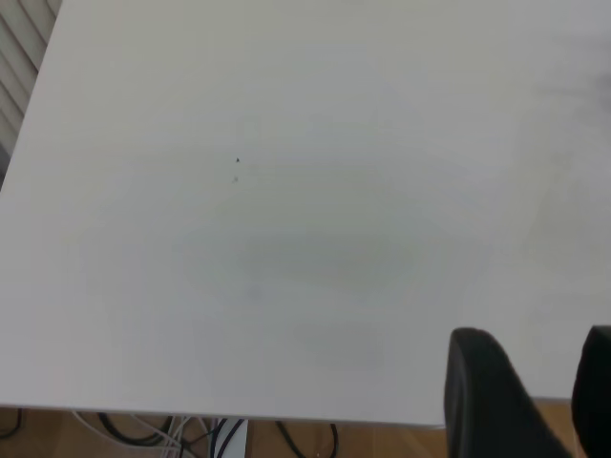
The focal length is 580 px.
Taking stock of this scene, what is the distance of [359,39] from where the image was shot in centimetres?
60.7

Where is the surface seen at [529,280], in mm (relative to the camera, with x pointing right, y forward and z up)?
(180, 487, -37)

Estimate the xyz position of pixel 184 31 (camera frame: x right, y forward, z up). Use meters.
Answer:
(-0.135, 0.625, 0.218)

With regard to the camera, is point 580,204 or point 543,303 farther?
point 580,204

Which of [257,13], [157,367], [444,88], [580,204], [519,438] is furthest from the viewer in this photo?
[257,13]

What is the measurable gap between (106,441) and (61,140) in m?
1.054

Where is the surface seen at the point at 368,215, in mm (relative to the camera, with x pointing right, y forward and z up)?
(51, 521, 19)

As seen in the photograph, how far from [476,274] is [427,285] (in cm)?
4.3

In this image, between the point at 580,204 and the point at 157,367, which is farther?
the point at 580,204

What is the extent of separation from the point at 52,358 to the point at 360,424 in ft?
0.834

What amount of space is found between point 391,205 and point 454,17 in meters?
0.232

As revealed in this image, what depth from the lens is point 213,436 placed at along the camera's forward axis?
1.389 metres

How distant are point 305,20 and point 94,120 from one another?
9.51 inches

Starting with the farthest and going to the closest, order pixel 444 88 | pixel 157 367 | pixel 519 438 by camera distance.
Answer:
pixel 444 88 > pixel 157 367 > pixel 519 438

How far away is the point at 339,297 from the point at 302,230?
0.232 feet

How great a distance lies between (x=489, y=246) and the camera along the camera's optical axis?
501 mm

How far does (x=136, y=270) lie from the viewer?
51.0cm

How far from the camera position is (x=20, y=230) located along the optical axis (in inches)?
21.04

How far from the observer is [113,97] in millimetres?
592

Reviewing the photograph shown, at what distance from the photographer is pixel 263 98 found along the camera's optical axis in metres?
0.582

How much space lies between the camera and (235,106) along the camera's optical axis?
0.580 metres

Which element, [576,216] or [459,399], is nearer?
[459,399]

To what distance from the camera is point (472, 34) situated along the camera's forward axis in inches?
23.69
